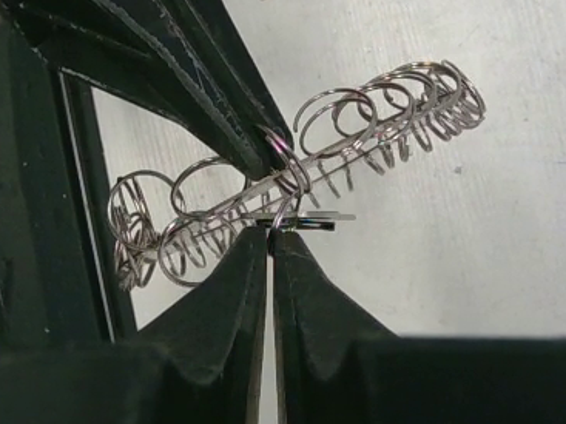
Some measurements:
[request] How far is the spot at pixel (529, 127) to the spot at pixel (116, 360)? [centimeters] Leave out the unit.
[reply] 38.3
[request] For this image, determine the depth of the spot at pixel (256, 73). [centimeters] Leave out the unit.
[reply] 14.4
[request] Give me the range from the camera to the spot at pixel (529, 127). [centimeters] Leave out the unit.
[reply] 37.5
